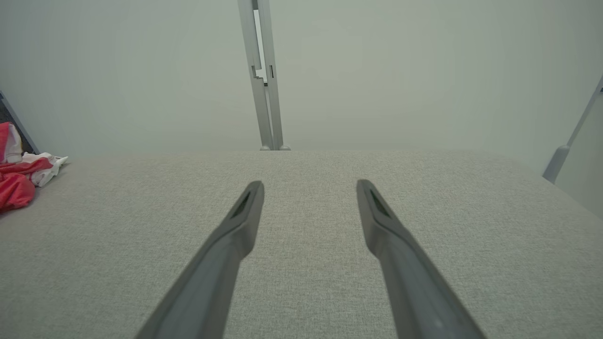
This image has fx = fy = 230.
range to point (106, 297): 0.226 meters
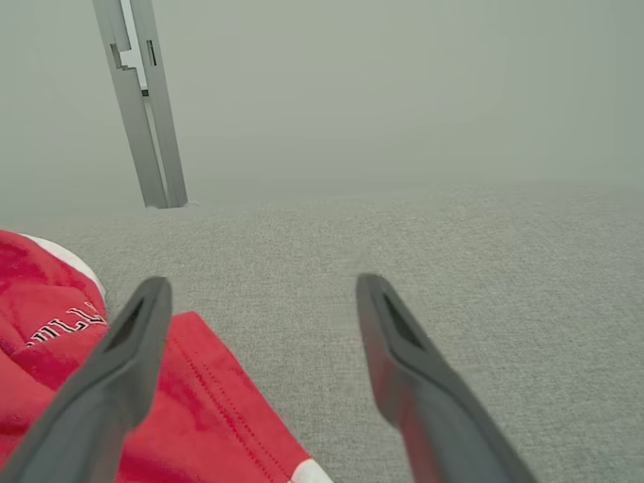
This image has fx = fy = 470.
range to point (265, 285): 0.322 meters
